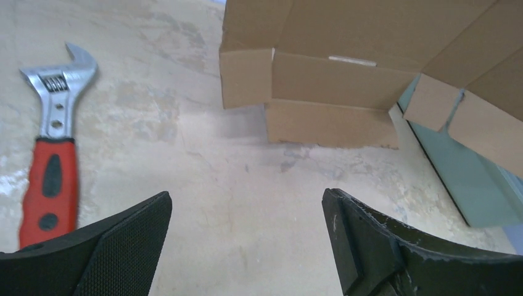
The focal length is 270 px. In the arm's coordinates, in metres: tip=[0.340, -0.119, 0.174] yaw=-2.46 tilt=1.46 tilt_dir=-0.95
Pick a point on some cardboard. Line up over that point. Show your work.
Cardboard: pixel (324, 58)
Where the gripper would land: (187, 254)
Gap right in the image ≈ 0.082 m
Gap up in the image ≈ 0.176 m
Image right, in the arm's axes = (cos(yaw), sin(yaw)) = (cos(-2.46), sin(-2.46)) = (-0.777, -0.630)
Image up, in the arm's axes = (-sin(yaw), cos(yaw)) = (0.630, -0.777)
Move = gap right * image right + gap up * image up = 0.082 * (-0.777, -0.630) + 0.176 * (0.630, -0.777) = (0.047, -0.188) m
Goal = tip + move = (0.340, -0.119) + (0.047, -0.188) = (0.387, -0.307) m
Distance to move = sqrt(0.047^2 + (-0.188)^2) = 0.194 m
Lined up before the move (within 0.02 m)? 0.194 >= 0.02, so no
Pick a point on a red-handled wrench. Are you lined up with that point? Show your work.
Red-handled wrench: pixel (58, 81)
Where the gripper would land: (187, 254)
Gap right in the image ≈ -0.162 m
Gap up in the image ≈ 0.148 m
Image right, in the arm's axes = (cos(yaw), sin(yaw)) = (cos(-2.46), sin(-2.46)) = (-0.777, -0.630)
Image up, in the arm's axes = (-sin(yaw), cos(yaw)) = (0.630, -0.777)
Move = gap right * image right + gap up * image up = -0.162 * (-0.777, -0.630) + 0.148 * (0.630, -0.777) = (0.219, -0.013) m
Goal = tip + move = (0.340, -0.119) + (0.219, -0.013) = (0.559, -0.132) m
Distance to move = sqrt(0.219^2 + (-0.013)^2) = 0.219 m
Lined up (within 0.02 m)? 0.219 >= 0.02, so no
